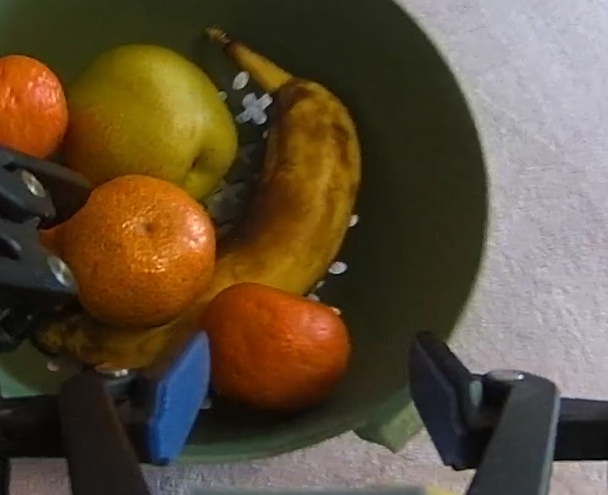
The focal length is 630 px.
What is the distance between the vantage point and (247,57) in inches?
10.16

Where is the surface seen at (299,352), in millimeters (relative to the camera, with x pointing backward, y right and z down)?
(-182, -1, 30)

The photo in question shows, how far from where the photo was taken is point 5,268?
0.089 metres

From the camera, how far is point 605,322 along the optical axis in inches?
12.20

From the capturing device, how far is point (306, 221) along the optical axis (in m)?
0.233

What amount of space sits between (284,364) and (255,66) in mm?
135

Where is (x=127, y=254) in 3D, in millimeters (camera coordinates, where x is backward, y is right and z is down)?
(-178, -51, 2)

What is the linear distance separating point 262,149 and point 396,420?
0.440 feet

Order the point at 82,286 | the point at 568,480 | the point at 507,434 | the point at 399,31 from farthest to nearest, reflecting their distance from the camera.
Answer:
the point at 568,480
the point at 399,31
the point at 82,286
the point at 507,434

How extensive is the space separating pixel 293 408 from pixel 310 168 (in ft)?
0.313

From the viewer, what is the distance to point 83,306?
187mm

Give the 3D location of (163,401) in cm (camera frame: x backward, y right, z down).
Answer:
(-10.2, -2.3, 2.6)

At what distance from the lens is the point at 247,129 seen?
0.263m

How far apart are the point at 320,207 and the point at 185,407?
133 mm

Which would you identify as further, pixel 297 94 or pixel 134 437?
pixel 297 94

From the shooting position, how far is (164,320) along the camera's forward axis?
0.191 m

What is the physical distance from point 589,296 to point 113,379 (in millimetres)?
279

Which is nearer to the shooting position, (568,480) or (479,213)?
(479,213)

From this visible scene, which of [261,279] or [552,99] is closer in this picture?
[261,279]

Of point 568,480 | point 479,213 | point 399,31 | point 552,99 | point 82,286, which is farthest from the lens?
point 552,99

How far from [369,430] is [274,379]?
0.104 ft

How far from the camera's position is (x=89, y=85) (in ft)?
0.689

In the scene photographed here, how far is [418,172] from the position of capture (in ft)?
0.770
